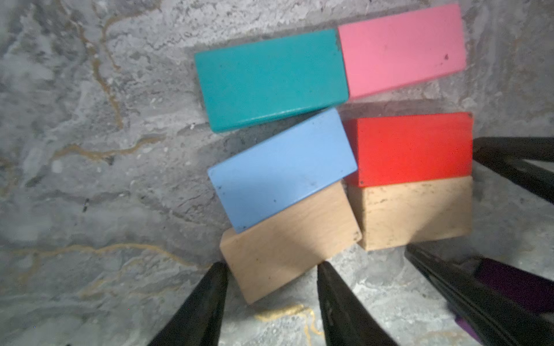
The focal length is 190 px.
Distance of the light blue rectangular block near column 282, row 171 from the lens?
Approximately 82 mm

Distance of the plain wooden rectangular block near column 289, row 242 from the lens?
Approximately 86 mm

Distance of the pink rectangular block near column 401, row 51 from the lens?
Approximately 85 mm

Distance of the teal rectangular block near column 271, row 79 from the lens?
Approximately 78 mm

